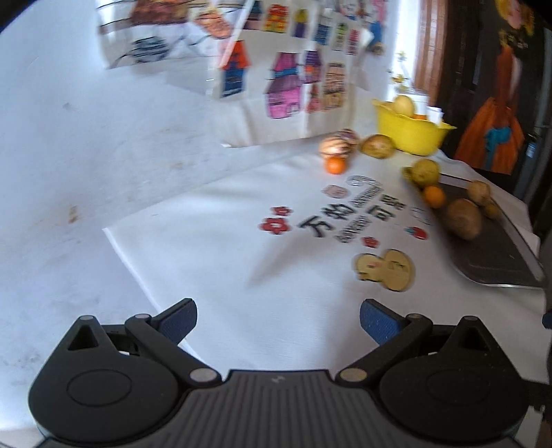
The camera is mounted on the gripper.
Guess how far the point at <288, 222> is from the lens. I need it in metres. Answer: 0.288m
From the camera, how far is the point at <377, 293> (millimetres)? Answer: 214mm
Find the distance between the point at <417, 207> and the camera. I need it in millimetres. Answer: 343mm
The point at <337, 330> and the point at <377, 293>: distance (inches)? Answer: 2.2in
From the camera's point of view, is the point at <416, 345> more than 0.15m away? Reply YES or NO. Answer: NO
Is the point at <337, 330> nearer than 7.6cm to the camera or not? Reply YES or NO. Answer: NO
